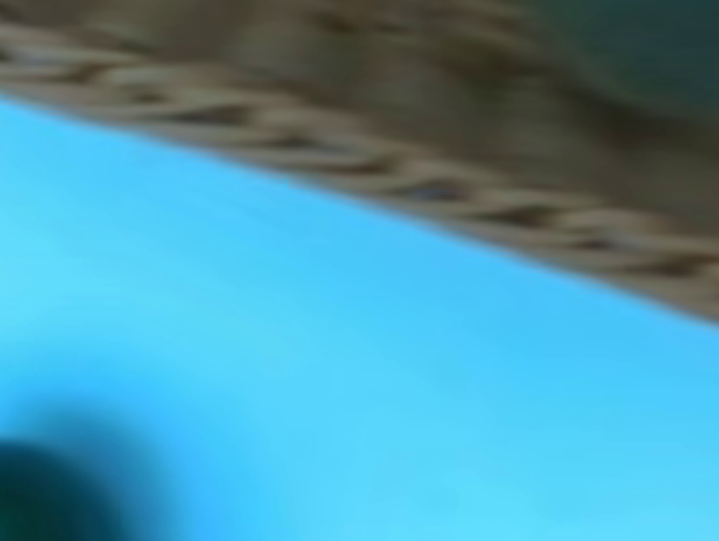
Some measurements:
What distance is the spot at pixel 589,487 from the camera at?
13 in
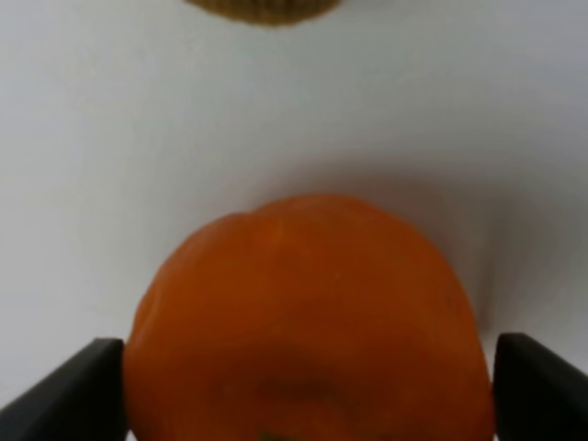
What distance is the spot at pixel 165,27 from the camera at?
5 in
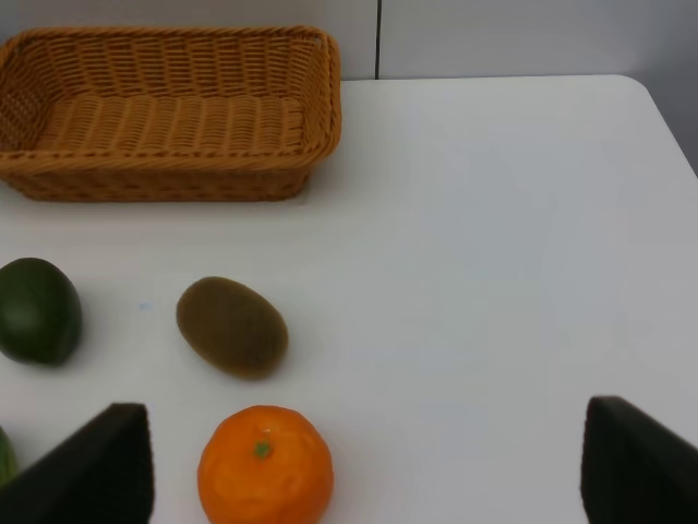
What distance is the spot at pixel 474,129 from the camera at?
24 in
